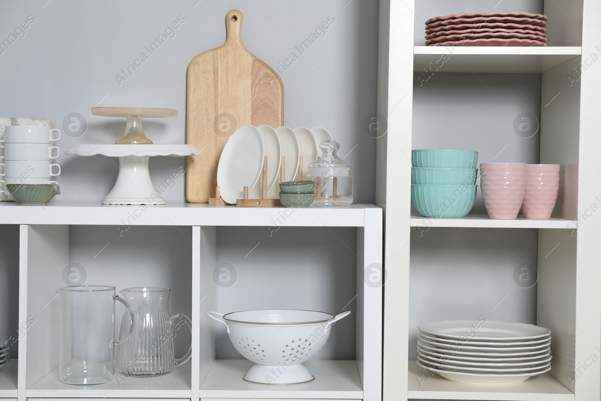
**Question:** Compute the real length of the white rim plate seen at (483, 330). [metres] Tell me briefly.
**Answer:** Looks like 0.30 meters.

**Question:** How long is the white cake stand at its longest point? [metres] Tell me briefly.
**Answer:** Maybe 0.29 meters.

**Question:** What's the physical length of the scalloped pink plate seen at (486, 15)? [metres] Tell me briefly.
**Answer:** close to 0.25 meters

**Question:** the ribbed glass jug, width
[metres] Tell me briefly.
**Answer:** Just about 0.15 meters.

